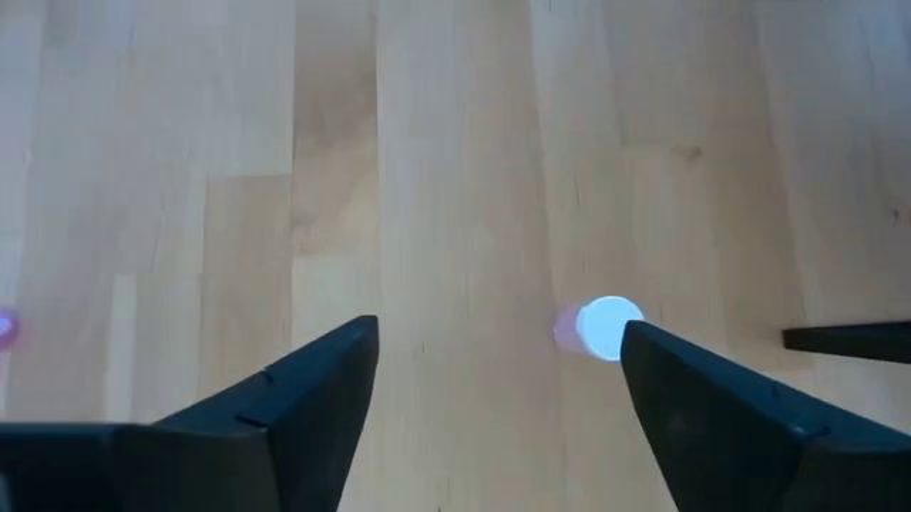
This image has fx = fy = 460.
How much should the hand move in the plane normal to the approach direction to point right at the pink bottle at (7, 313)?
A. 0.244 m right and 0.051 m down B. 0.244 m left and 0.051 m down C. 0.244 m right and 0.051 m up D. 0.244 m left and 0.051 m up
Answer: B
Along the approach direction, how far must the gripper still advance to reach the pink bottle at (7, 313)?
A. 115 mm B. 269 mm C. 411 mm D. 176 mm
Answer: A
